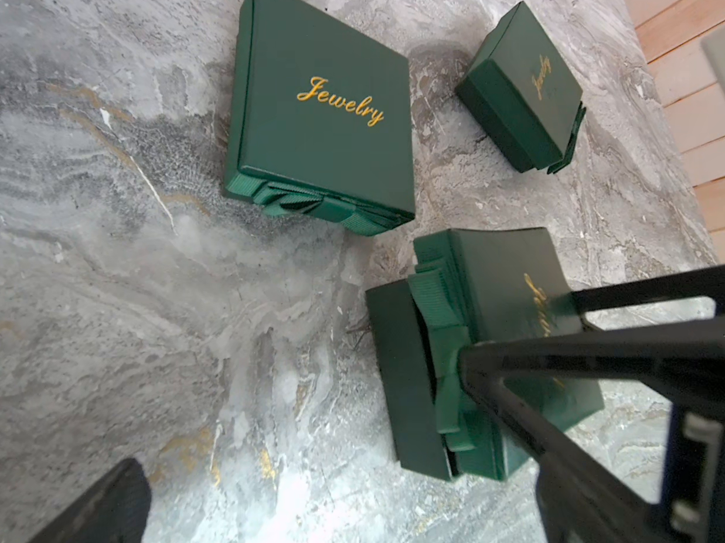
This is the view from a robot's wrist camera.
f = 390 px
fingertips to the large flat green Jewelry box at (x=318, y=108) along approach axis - 10.9 centimeters
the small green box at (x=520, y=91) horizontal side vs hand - right
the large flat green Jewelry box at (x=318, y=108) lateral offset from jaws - left by 0.9 centimeters
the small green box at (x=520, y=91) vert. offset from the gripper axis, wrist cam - up by 5.8 centimeters
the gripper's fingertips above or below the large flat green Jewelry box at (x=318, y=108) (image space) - below
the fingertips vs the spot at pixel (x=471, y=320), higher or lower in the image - lower
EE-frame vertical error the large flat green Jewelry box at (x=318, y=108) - up by 6.3 centimeters
